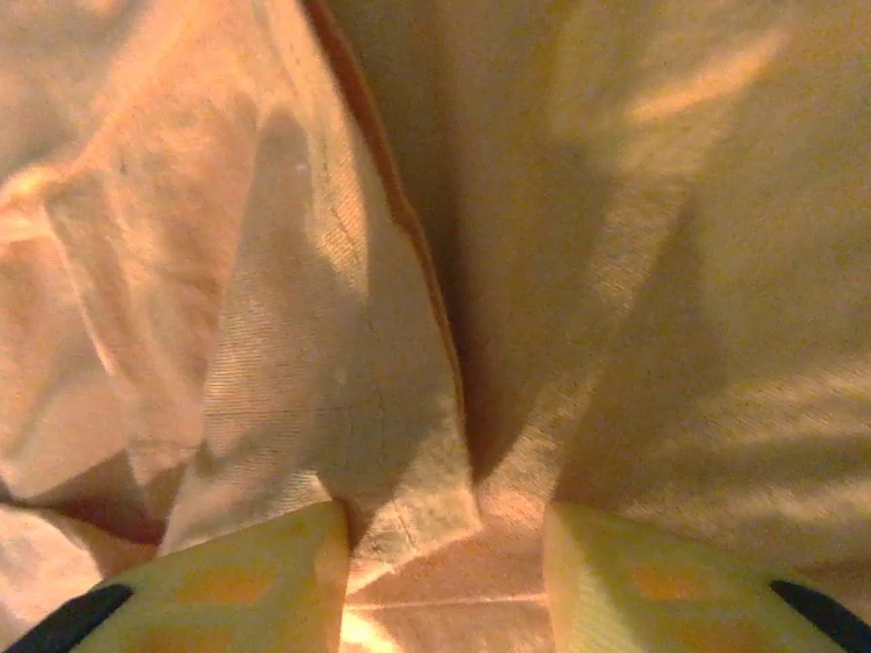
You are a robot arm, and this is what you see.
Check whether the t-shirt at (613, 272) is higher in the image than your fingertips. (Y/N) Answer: Y
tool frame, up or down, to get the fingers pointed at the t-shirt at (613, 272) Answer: up
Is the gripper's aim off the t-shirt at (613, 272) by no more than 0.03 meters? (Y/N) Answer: N
